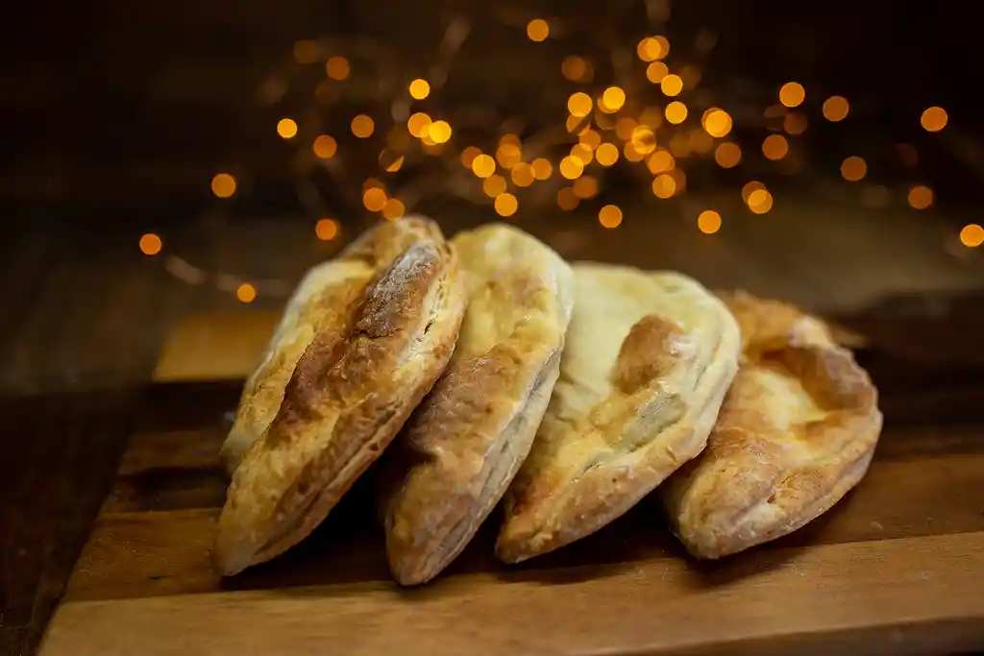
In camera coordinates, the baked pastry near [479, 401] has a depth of 47.3 centimetres.
